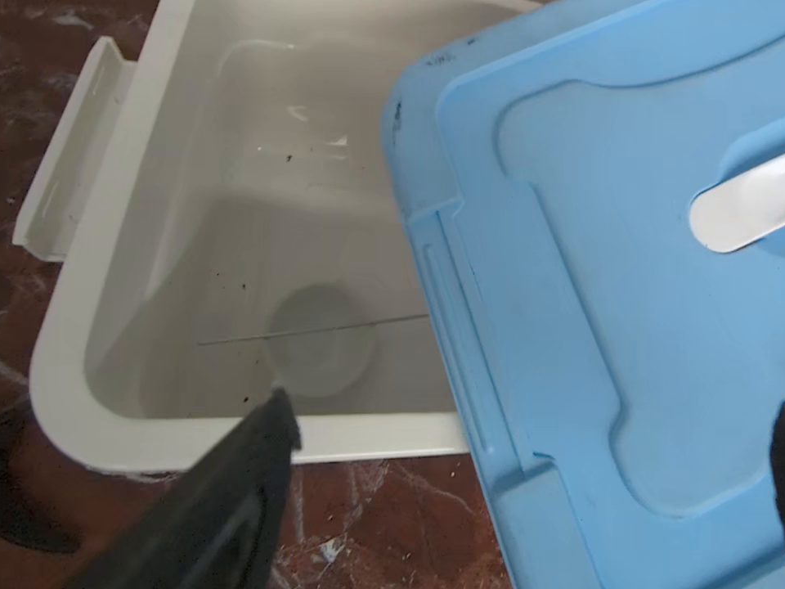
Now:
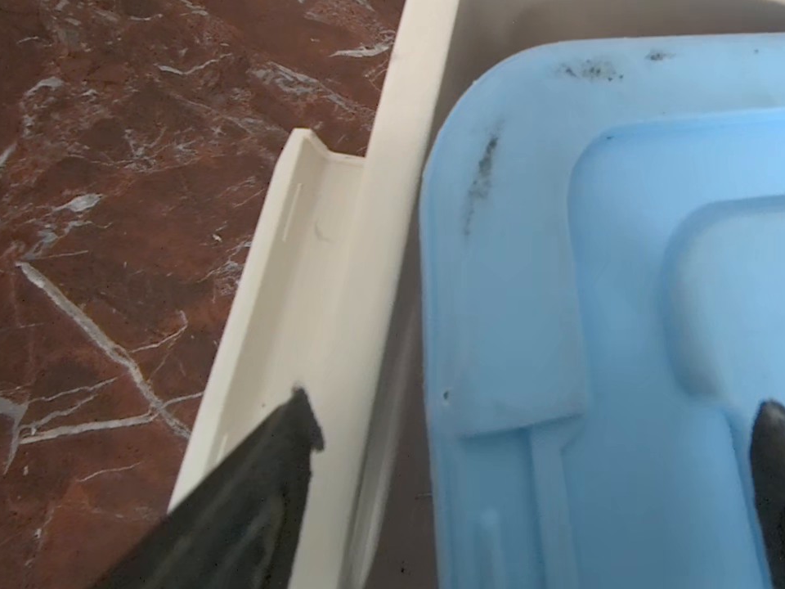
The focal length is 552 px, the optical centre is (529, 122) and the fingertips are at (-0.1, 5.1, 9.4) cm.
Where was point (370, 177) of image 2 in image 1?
[141, 72]
